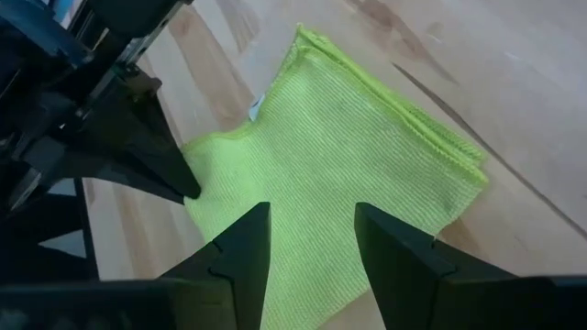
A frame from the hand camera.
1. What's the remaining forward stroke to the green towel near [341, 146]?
roughly 80 millimetres
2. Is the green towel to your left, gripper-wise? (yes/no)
no
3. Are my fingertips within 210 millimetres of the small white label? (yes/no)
yes
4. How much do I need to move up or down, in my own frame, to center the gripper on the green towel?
2 millimetres up
